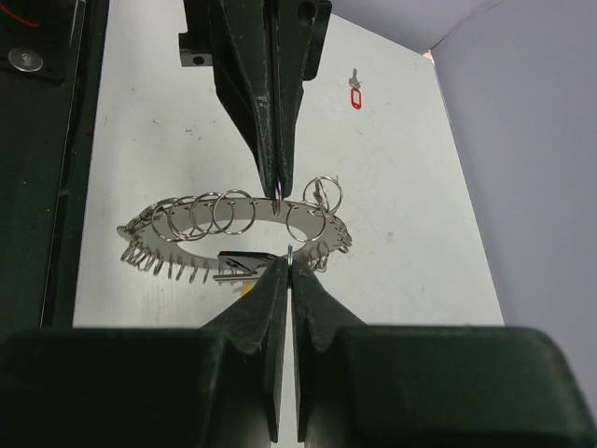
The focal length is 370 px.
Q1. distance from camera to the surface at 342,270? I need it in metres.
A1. 0.530 metres.

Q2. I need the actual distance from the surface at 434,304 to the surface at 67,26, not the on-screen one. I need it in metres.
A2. 0.643 metres.

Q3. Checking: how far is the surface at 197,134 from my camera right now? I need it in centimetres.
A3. 48.3 centimetres.

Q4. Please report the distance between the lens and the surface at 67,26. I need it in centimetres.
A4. 43.0 centimetres.

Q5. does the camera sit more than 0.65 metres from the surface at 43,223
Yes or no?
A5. No.

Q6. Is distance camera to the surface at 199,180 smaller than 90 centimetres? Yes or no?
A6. Yes.

